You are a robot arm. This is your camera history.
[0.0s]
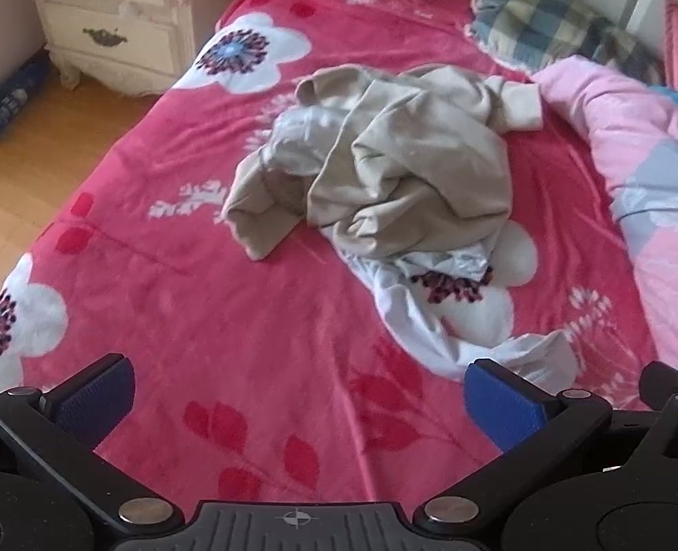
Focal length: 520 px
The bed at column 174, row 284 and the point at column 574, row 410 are 22.3 inches apart.
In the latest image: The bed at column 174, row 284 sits 23.8 inches from the camera.
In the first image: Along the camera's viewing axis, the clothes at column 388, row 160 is 24.6 inches out.
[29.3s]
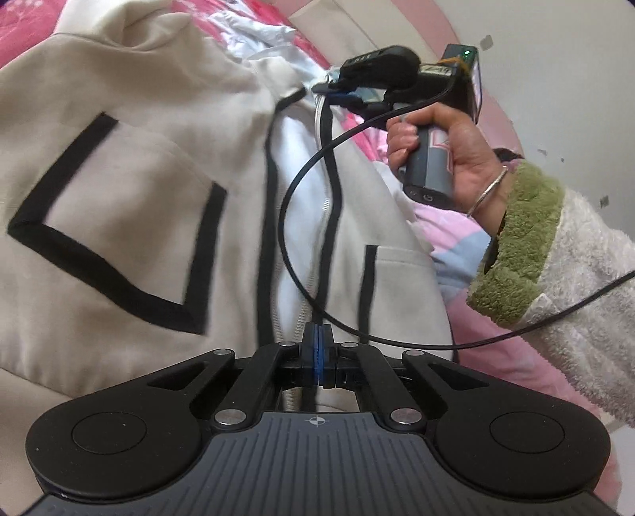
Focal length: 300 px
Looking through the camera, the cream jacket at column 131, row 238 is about 5.0 inches away.
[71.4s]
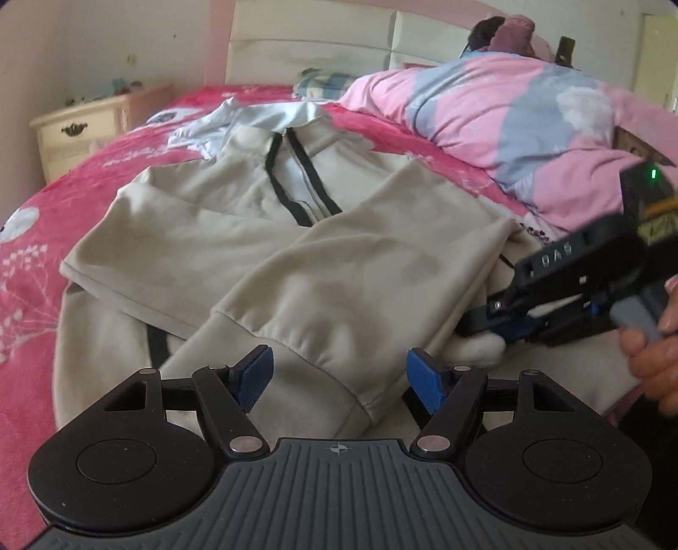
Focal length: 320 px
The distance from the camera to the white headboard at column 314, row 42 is 37.1 inches.
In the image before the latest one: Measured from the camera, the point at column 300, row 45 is 30.3 inches away.
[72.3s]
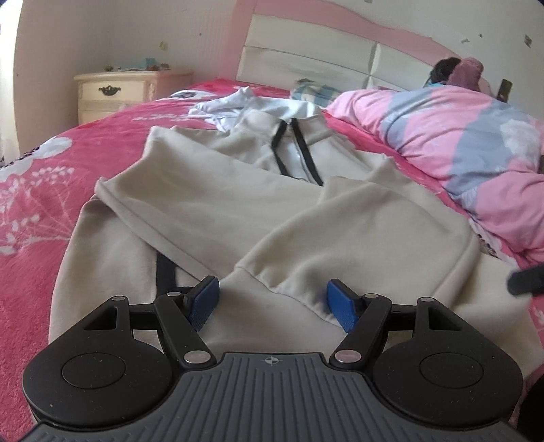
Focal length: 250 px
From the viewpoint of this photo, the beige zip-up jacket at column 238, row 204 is 9.4 inches away.
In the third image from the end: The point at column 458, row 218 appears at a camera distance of 21.1 inches.
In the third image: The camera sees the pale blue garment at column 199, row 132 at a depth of 19.1 inches.
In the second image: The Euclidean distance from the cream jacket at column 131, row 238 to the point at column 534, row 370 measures 20.6 inches.
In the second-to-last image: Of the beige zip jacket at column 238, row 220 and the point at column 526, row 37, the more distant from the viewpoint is the point at column 526, row 37.
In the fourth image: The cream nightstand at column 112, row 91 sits 35.2 inches from the camera.
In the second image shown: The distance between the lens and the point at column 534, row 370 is 14.0 inches.
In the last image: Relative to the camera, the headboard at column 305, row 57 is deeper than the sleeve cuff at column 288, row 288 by 34.0 inches.
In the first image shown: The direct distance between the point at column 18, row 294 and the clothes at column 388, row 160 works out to 19.7 inches.
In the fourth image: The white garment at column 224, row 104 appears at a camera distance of 20.0 inches.
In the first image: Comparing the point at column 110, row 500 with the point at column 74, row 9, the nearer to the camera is the point at column 110, row 500.
